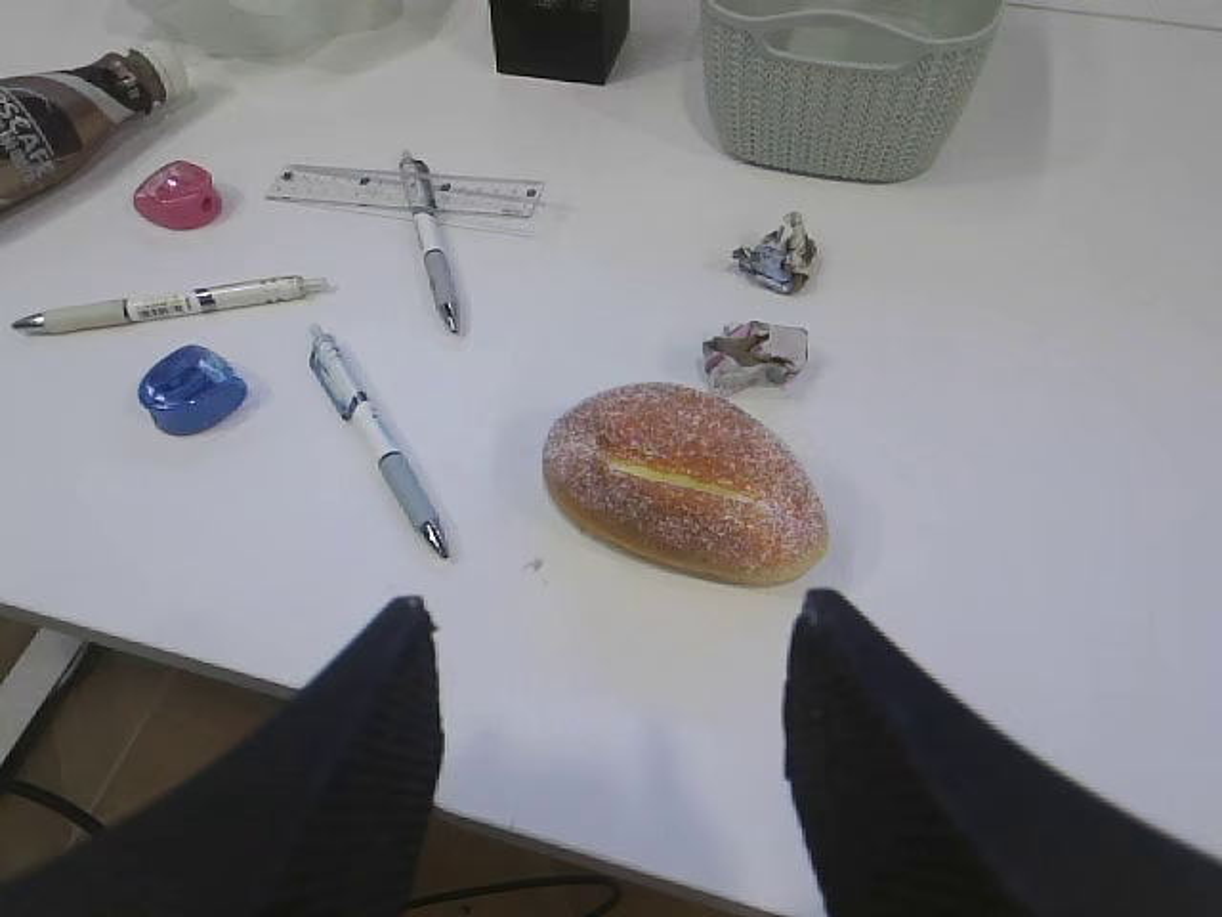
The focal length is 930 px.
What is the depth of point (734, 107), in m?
0.504
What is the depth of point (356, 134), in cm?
56.4
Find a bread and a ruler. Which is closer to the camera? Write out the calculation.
Bread: at (669, 472), depth ≈ 33.8 cm
Ruler: at (371, 190), depth ≈ 52.7 cm
Depths: 33.8 < 52.7
Answer: bread
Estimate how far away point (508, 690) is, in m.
0.345
